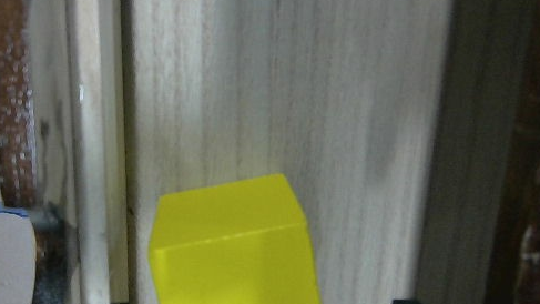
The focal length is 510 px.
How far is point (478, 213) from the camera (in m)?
0.21
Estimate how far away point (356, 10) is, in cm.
18.7
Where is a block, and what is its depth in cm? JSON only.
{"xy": [231, 253], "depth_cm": 15.4}
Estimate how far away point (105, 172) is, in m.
0.16
